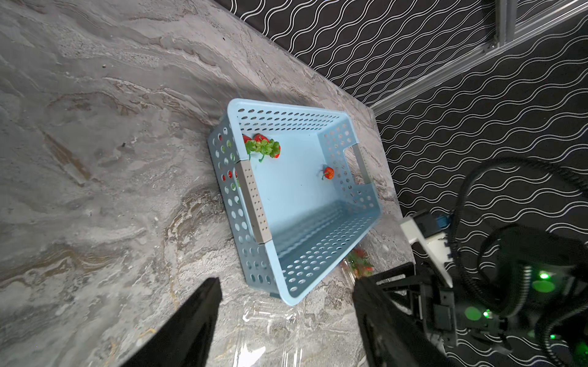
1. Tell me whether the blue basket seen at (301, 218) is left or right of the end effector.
right
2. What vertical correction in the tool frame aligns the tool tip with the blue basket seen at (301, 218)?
14.1 cm down
